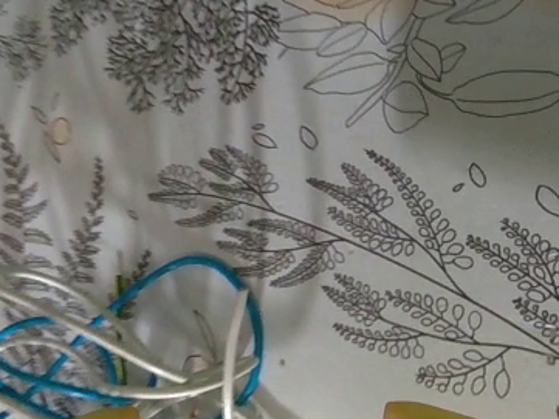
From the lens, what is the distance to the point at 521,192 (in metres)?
0.107

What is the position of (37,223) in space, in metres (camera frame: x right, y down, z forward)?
(-0.065, 0.004, 0.161)

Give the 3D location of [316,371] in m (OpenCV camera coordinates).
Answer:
(0.007, 0.033, 0.124)

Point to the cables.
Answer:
[120, 353]

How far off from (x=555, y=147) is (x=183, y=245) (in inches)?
3.13

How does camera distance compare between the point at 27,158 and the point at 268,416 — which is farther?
the point at 27,158

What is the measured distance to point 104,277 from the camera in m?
0.150

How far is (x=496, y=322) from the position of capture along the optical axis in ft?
0.356

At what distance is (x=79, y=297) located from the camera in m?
0.153

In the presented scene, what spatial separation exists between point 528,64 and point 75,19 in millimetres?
113

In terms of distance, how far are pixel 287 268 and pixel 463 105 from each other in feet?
0.156

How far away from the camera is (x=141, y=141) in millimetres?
145

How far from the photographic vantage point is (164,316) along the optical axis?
0.141 meters

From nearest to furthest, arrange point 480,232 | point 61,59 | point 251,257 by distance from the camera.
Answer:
point 480,232 → point 251,257 → point 61,59

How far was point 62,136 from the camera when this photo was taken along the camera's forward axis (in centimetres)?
15.8

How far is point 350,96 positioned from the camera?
0.400 ft

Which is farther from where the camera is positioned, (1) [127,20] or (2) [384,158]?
(1) [127,20]

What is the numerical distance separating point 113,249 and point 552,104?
0.334ft
